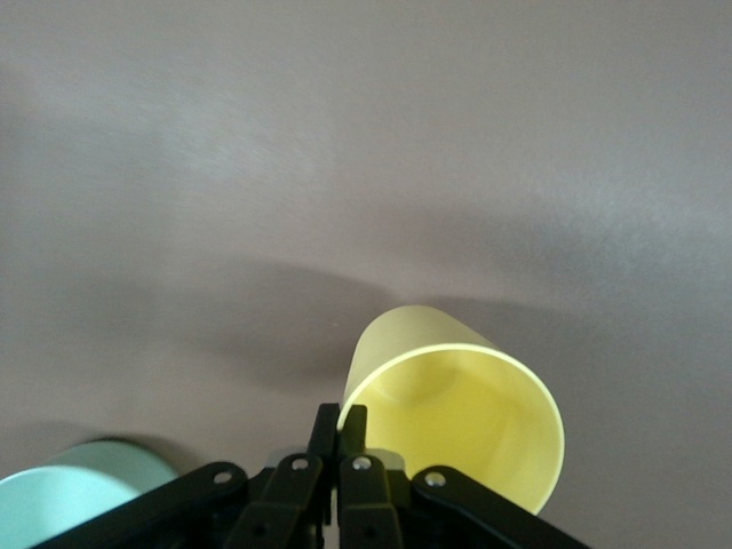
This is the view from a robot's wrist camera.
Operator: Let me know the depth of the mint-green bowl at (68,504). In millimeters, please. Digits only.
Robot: 286
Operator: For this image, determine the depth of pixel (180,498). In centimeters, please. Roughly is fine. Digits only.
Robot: 10
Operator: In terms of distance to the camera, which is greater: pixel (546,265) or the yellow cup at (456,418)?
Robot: pixel (546,265)
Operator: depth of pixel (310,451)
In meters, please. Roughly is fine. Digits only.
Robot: 0.13
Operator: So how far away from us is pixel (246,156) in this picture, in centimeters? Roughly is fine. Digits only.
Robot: 24
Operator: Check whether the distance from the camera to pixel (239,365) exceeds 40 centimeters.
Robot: No.
